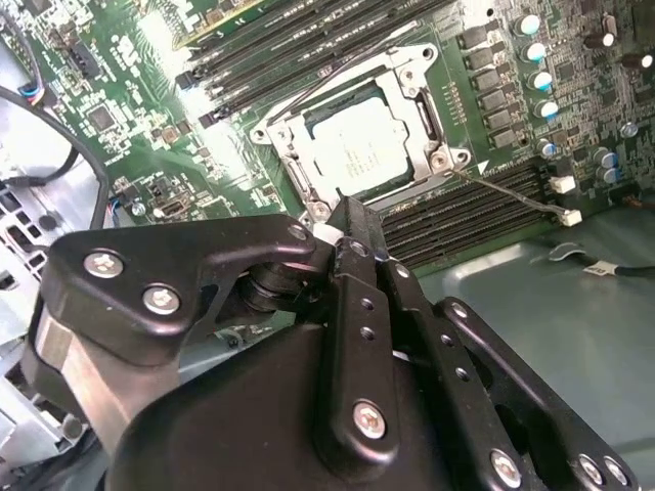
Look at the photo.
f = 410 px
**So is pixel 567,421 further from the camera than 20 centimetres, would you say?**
no

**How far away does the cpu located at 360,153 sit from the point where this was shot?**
21.3 centimetres

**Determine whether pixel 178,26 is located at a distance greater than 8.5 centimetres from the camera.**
yes

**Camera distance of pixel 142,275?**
7.5 centimetres

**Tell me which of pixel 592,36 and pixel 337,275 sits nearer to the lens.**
pixel 337,275

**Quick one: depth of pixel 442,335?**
9.9 centimetres

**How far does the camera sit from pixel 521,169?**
21.7 centimetres

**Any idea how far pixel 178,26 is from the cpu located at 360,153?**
11.0 centimetres

